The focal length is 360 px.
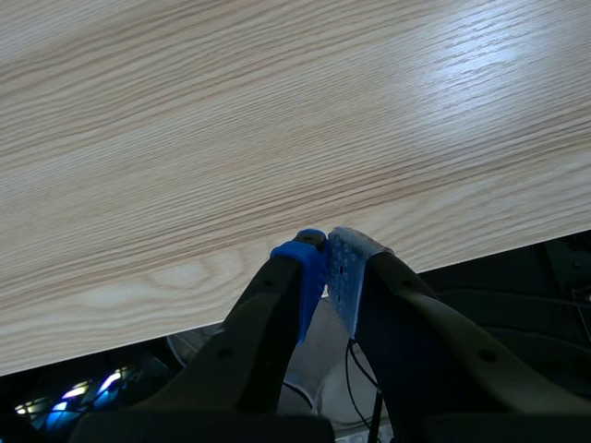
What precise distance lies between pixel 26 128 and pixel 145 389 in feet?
2.294

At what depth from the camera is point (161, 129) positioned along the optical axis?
0.206 meters

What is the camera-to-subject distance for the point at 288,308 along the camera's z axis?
0.091m

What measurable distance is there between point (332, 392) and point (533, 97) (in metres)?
0.771

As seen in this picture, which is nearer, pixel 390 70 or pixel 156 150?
pixel 390 70

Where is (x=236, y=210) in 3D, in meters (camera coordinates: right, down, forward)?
(-0.032, -0.009, 0.190)

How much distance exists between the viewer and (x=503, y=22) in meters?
0.172

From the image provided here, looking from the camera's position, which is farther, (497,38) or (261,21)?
(261,21)

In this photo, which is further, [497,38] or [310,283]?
[497,38]

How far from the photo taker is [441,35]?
0.178 m

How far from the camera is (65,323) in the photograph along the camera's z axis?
203mm

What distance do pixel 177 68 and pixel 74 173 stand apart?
0.088 m

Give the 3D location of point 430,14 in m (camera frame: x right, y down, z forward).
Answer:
(0.067, -0.108, 0.180)

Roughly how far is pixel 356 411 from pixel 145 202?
752 millimetres

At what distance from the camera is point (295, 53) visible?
0.194m

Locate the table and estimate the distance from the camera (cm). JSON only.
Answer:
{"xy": [231, 137], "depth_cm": 19.6}

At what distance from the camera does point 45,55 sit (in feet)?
0.757

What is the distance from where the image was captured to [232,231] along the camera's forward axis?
18.9 centimetres
